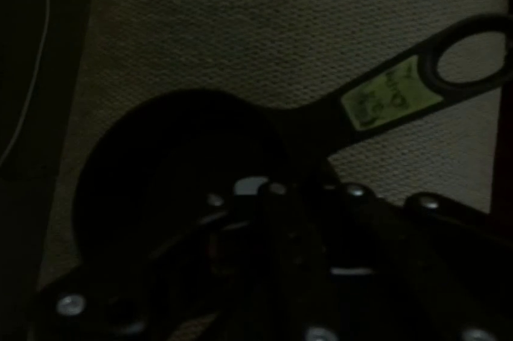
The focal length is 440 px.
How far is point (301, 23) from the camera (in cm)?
20.7
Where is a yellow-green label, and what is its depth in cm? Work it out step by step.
Location: (394, 94)
Endpoints: (351, 120), (422, 80)
Apparent size = √((422 − 351)² + (120 − 80)²) = 81 px
Real size ≈ 2.5 cm
Depth = focal length × real size ÷ apparent size = 440 × 2.5 ÷ 81 = 13.6 cm
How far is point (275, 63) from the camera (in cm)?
20.6
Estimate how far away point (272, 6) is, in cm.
20.9
